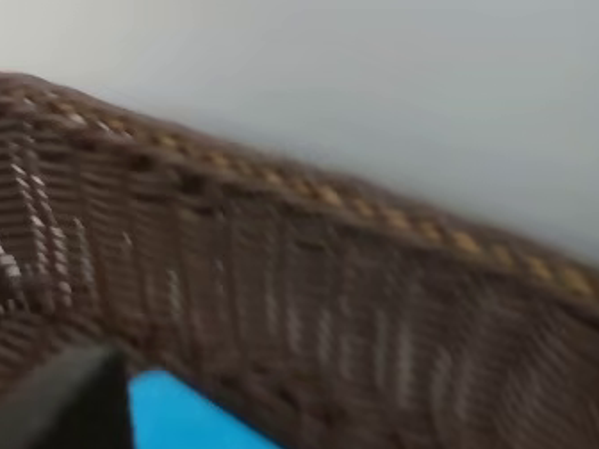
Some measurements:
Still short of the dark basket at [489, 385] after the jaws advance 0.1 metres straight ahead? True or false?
true

